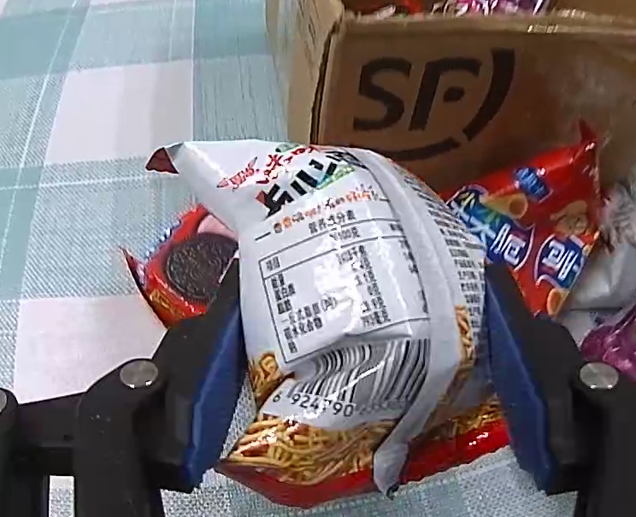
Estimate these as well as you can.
Check whether the distance from the camera to the red biscuit bag at (534, 234) exceeds 0.1 meters. Reply YES or NO.

YES

how far away is the open cardboard SF box at (521, 80) from the camera in this shot

0.188 meters

camera to the teal checked cloth at (43, 132) distance pls

0.292 meters

What's the depth to the Oreo pack at (192, 268)?

0.212 meters

